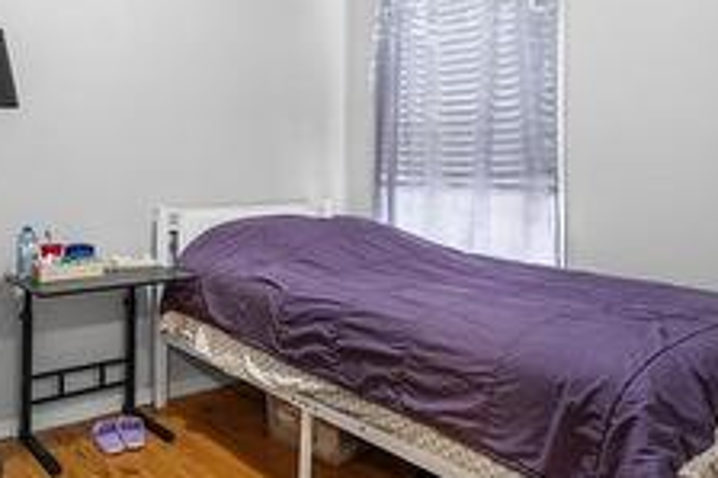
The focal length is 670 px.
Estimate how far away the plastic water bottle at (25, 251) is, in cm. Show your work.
Edge pixels: (27, 224), (24, 278)
Physical size ~ 21.5 cm
Size in the image = sqrt((27 - 24)**2 + (278 - 224)**2) = 54 px
Depth = focal length * physical size / size in the image = 670 * 21.5 / 54 = 266.8 cm
